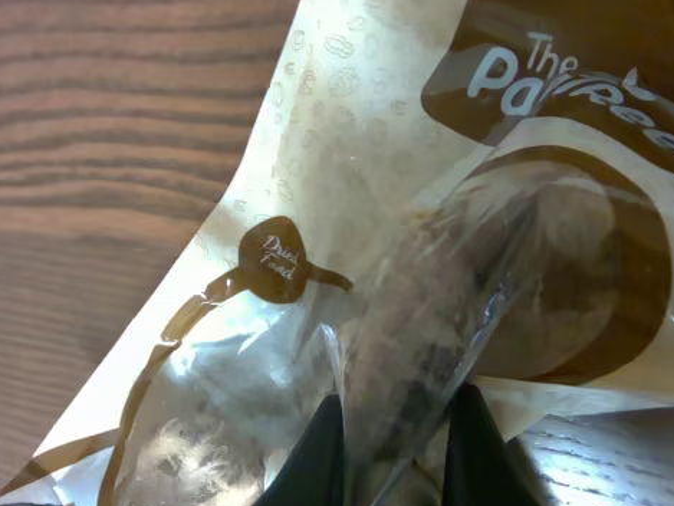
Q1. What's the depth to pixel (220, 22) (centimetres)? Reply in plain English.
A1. The camera is separated from pixel (220, 22) by 13.9 cm.

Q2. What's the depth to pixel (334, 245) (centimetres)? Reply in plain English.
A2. The camera is separated from pixel (334, 245) by 12.0 cm.

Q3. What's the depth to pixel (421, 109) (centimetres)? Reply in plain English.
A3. The camera is separated from pixel (421, 109) by 11.4 cm.

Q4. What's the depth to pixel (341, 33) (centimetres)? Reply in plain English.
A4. The camera is separated from pixel (341, 33) by 12.0 cm.

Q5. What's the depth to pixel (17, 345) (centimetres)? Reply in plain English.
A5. The camera is separated from pixel (17, 345) by 17.4 cm.

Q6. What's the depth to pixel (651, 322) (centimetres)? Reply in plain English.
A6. The camera is separated from pixel (651, 322) by 10.0 cm.

